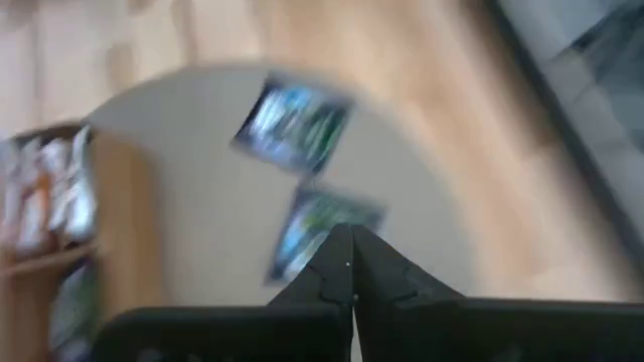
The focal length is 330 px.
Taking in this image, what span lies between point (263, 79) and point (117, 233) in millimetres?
159

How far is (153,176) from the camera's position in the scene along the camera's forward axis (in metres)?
0.262

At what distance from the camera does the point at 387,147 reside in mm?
246

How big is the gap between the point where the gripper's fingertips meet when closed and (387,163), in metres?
0.144

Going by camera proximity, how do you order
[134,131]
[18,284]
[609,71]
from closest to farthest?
[18,284] < [609,71] < [134,131]

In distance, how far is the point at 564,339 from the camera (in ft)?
0.118

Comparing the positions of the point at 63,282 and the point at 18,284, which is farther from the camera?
the point at 63,282

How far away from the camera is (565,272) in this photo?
0.212 meters

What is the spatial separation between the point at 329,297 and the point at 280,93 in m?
0.228

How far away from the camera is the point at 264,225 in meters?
0.244

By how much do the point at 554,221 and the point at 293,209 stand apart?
0.181m

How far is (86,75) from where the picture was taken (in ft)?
0.986

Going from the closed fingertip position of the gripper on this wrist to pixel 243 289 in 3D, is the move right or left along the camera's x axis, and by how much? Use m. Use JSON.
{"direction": "left", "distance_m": 0.066}

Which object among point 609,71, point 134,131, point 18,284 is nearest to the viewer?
point 18,284

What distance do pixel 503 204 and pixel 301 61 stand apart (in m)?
0.191

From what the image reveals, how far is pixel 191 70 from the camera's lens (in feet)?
0.937

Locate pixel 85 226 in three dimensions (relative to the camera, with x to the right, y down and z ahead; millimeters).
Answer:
(-140, 26, 193)

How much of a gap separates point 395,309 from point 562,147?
239 millimetres

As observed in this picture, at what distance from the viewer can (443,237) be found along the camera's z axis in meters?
0.226

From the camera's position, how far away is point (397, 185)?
238 mm

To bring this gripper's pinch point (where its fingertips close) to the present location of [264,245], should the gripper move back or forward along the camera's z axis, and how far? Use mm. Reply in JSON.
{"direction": "forward", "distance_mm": 132}

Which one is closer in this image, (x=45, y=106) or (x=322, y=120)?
(x=322, y=120)

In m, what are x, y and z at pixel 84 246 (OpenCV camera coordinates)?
(-0.148, 0.040, 0.203)

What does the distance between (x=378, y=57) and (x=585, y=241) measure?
0.648 feet

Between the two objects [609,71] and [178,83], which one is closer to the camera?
[609,71]

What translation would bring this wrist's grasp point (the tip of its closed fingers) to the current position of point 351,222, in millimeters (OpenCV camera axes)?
(13, 10, 125)

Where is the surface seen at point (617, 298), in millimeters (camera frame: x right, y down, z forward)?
(189, 73, 205)
